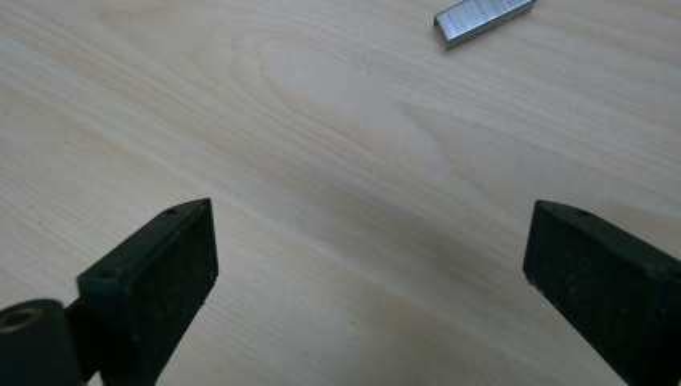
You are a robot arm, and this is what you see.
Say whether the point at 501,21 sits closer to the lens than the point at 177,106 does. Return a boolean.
true
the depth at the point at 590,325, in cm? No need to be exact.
7 centimeters
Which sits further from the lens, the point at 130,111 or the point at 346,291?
the point at 130,111
